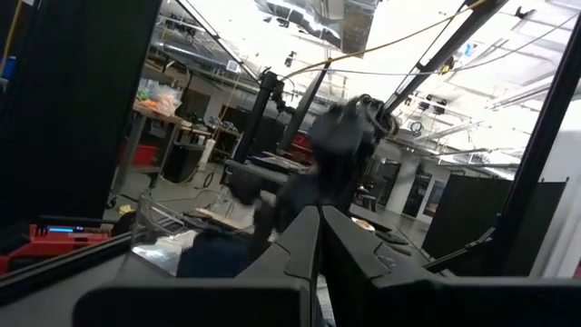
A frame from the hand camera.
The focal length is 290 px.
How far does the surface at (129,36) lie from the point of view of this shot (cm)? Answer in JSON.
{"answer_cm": 154.3}

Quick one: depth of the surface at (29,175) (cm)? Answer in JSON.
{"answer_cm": 133.8}

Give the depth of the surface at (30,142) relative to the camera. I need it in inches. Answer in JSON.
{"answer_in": 51.4}

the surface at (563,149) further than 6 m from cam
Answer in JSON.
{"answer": false}

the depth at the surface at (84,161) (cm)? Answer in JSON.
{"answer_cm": 152.0}

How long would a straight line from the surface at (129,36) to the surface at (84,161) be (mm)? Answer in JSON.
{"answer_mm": 695}

